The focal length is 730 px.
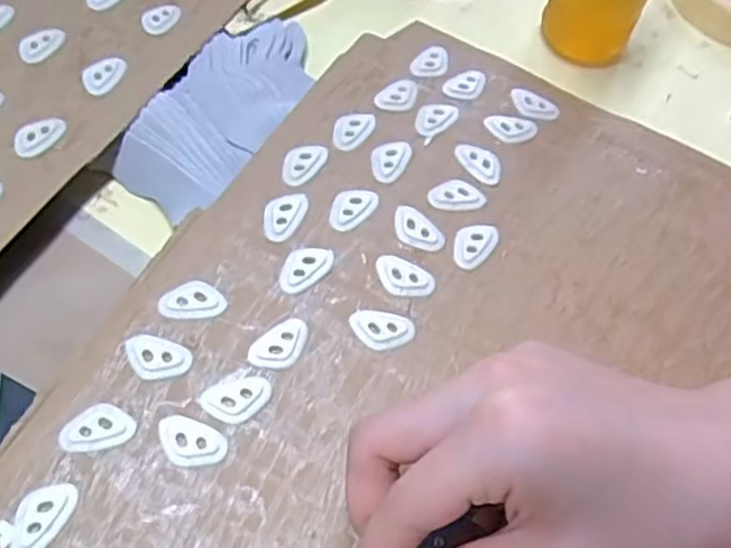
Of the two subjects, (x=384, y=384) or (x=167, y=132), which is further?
(x=167, y=132)

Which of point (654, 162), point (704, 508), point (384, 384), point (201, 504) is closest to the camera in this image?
point (704, 508)

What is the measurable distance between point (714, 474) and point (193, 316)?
18.8 centimetres

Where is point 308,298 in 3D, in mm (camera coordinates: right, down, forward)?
(-23, 10, 298)

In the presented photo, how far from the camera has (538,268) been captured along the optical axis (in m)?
0.317

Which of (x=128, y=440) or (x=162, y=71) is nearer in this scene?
(x=128, y=440)

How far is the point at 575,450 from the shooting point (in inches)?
7.86

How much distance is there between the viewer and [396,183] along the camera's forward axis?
332mm

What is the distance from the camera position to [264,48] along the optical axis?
38.8 cm

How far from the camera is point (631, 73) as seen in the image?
426 millimetres

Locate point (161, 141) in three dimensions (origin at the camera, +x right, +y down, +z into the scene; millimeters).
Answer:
(-97, -63, 348)

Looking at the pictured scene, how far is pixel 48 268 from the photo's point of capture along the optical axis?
1.065 feet

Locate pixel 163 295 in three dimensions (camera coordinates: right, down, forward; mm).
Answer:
(-80, 9, 291)

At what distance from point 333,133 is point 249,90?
0.187 ft

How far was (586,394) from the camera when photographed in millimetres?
214

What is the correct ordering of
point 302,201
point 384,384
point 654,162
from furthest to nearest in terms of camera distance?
point 654,162, point 302,201, point 384,384

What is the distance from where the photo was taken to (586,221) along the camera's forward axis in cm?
33.5

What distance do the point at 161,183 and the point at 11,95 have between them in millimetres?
84

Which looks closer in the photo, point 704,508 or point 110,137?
point 704,508

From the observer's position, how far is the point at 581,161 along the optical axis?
0.354m

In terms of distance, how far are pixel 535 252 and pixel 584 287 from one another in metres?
0.025

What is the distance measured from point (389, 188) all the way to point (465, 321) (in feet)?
0.237

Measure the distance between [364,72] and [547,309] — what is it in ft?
0.493
